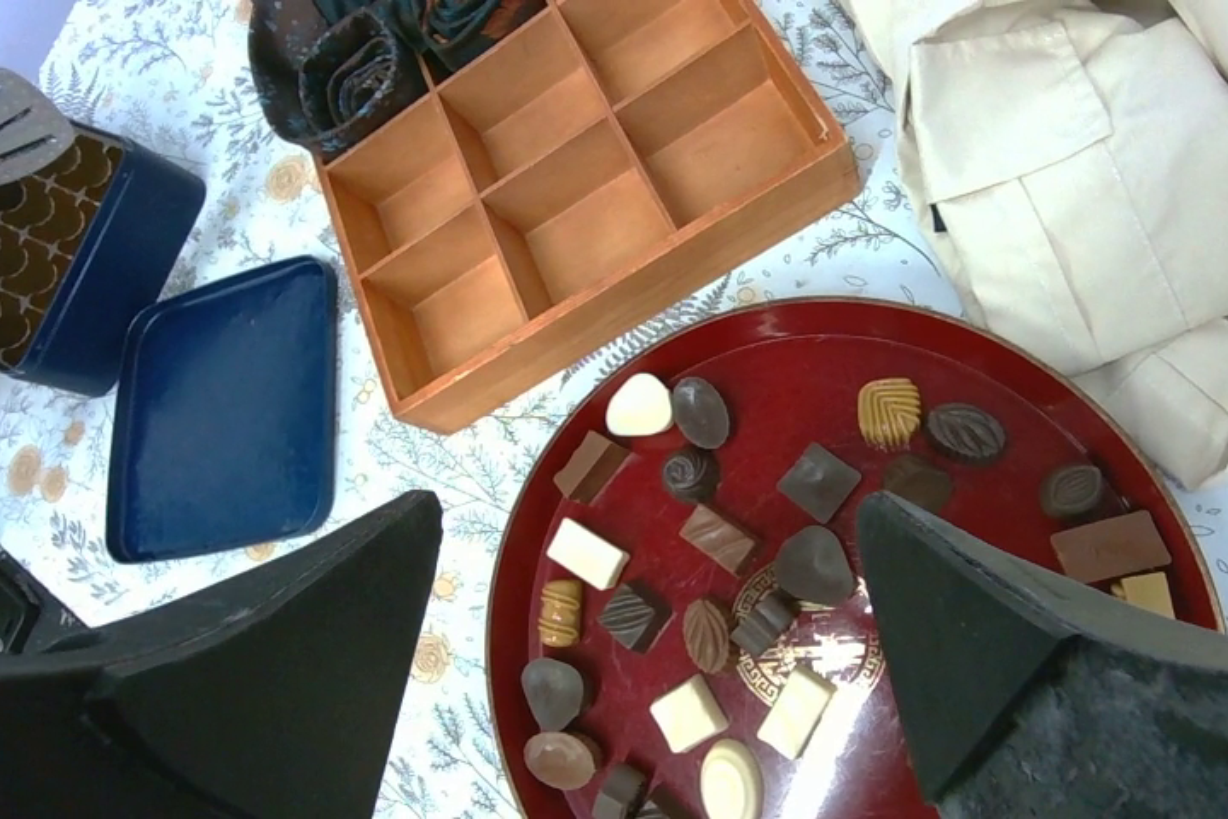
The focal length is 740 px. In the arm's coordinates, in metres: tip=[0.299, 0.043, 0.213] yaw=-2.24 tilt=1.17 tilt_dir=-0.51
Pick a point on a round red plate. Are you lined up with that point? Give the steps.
Round red plate: at (787, 357)
Going straight down, the gripper lands at: (800, 564)
Error right in the image: about -0.003 m
Error up in the image: about 0.099 m
Image right, in the arm's axes = (cos(yaw), sin(yaw)) = (cos(-2.24), sin(-2.24)) = (-0.620, -0.784)
Image up, in the arm's axes = (-sin(yaw), cos(yaw)) = (0.784, -0.620)
Move = error right * image right + error up * image up = -0.003 * (-0.620, -0.784) + 0.099 * (0.784, -0.620) = (0.079, -0.059) m
Target = tip + move = (0.299, 0.043) + (0.079, -0.059) = (0.378, -0.016) m
Distance to move = sqrt(0.079^2 + (-0.059)^2) = 0.099 m
Lined up (within 0.02 m)? 0.099 >= 0.02, so no
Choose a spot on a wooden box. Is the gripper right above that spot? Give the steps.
Wooden box: at (626, 149)
Going straight down, the gripper lands at: (800, 564)
Error right in the image: about -0.071 m
Error up in the image: about 0.205 m
Image right, in the arm's axes = (cos(yaw), sin(yaw)) = (cos(-2.24), sin(-2.24)) = (-0.620, -0.784)
Image up, in the arm's axes = (-sin(yaw), cos(yaw)) = (0.784, -0.620)
Move = error right * image right + error up * image up = -0.071 * (-0.620, -0.784) + 0.205 * (0.784, -0.620) = (0.205, -0.071) m
Target = tip + move = (0.299, 0.043) + (0.205, -0.071) = (0.504, -0.028) m
Distance to move = sqrt(0.205^2 + (-0.071)^2) = 0.217 m
Lined up (within 0.02 m)? 0.217 >= 0.02, so no
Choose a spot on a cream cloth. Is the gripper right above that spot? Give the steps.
Cream cloth: at (1140, 205)
Going straight down, the gripper lands at: (800, 564)
Error right in the image: about 0.143 m
Error up in the image: about 0.134 m
Image right, in the arm's axes = (cos(yaw), sin(yaw)) = (cos(-2.24), sin(-2.24)) = (-0.620, -0.784)
Image up, in the arm's axes = (-sin(yaw), cos(yaw)) = (0.784, -0.620)
Move = error right * image right + error up * image up = 0.143 * (-0.620, -0.784) + 0.134 * (0.784, -0.620) = (0.016, -0.195) m
Target = tip + move = (0.299, 0.043) + (0.016, -0.195) = (0.315, -0.152) m
Distance to move = sqrt(0.016^2 + (-0.195)^2) = 0.196 m
Lined up (within 0.02 m)? 0.196 >= 0.02, so no
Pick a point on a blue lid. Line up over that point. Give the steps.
Blue lid: at (220, 478)
Going straight down, the gripper lands at: (800, 564)
Error right in the image: about -0.373 m
Error up in the image: about 0.064 m
Image right, in the arm's axes = (cos(yaw), sin(yaw)) = (cos(-2.24), sin(-2.24)) = (-0.620, -0.784)
Image up, in the arm's axes = (-sin(yaw), cos(yaw)) = (0.784, -0.620)
Move = error right * image right + error up * image up = -0.373 * (-0.620, -0.784) + 0.064 * (0.784, -0.620) = (0.281, 0.253) m
Target = tip + move = (0.299, 0.043) + (0.281, 0.253) = (0.580, 0.296) m
Distance to move = sqrt(0.281^2 + 0.253^2) = 0.378 m
Lined up before moving (within 0.02 m)? 0.378 >= 0.02, so no
